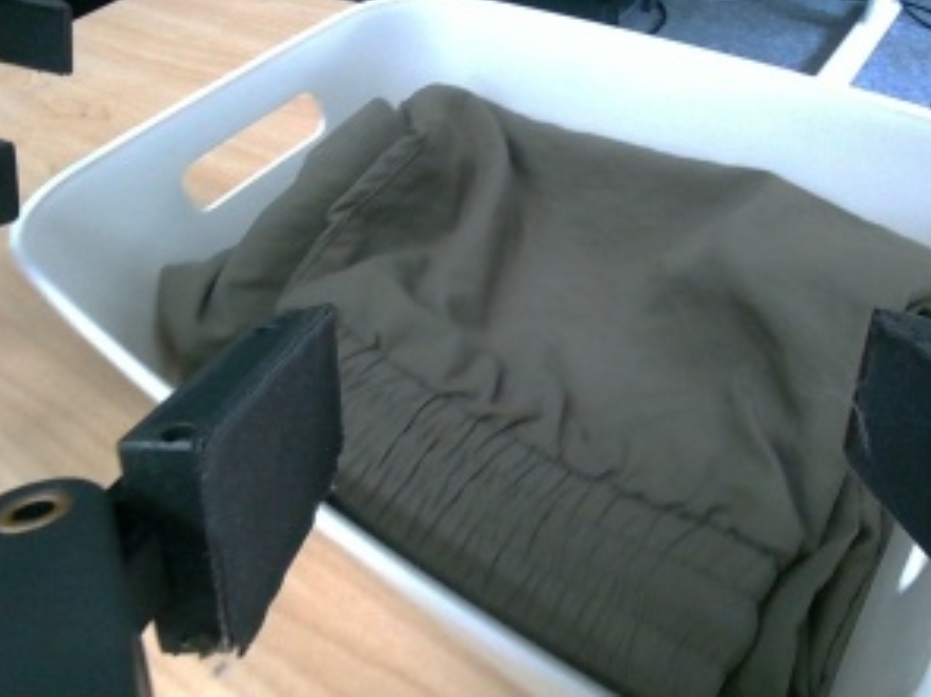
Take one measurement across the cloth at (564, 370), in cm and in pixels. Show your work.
Real span ~ 22.8 cm
Endpoints: (256, 226), (885, 521)
Span in the image = sqrt((885 - 256)**2 + (521 - 226)**2) = 695 px
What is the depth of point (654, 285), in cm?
26.3
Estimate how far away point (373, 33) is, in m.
0.30
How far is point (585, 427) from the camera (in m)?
0.22
